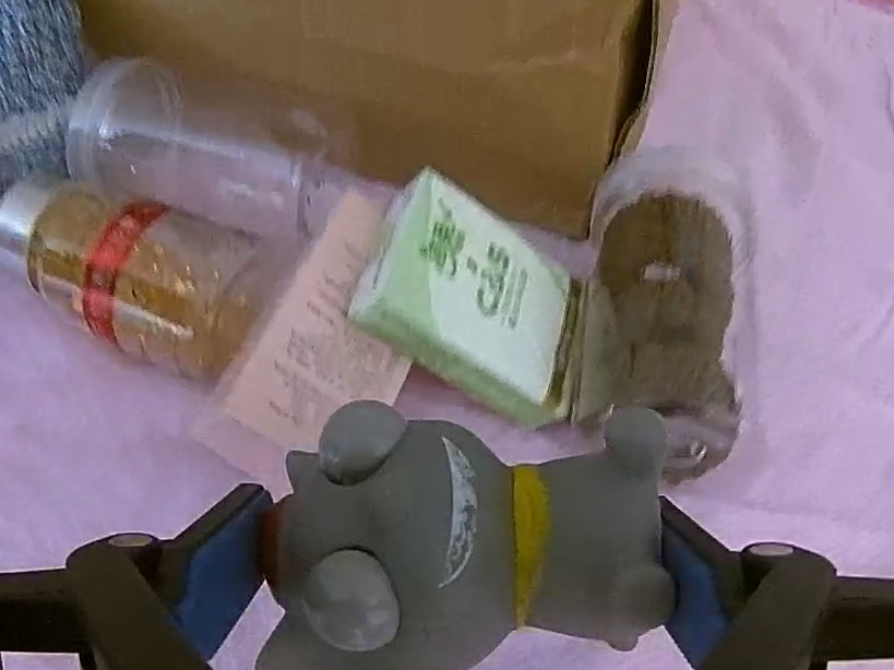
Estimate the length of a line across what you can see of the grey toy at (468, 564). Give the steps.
Physical span ≈ 5.9 cm
Opposite edges: (264, 559), (663, 570)
Span in pixels = √((663 − 264)² + (570 − 559)²) = 399 px
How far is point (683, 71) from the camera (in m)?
0.322
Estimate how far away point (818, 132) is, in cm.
30.3
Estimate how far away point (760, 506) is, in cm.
21.3
